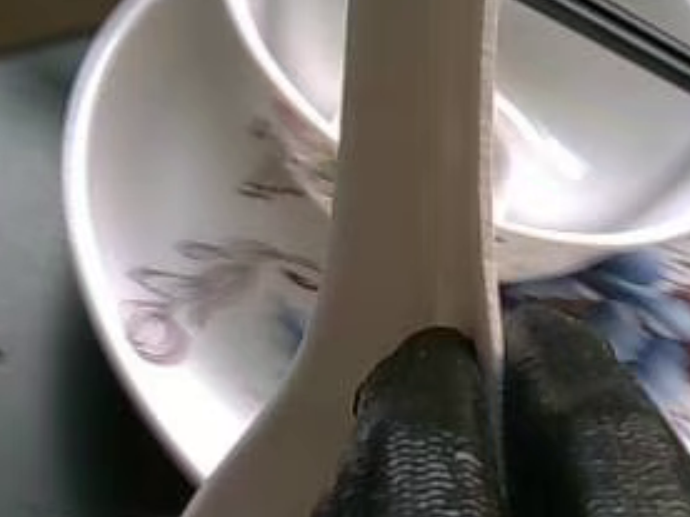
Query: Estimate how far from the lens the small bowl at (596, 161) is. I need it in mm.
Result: 255 mm
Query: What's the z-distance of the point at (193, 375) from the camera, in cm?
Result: 20.6 cm
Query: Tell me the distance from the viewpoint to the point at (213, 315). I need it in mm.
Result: 222 mm
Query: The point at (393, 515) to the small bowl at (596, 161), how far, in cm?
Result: 20.6 cm
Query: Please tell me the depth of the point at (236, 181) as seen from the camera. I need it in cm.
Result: 24.6 cm
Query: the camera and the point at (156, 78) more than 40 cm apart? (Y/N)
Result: N
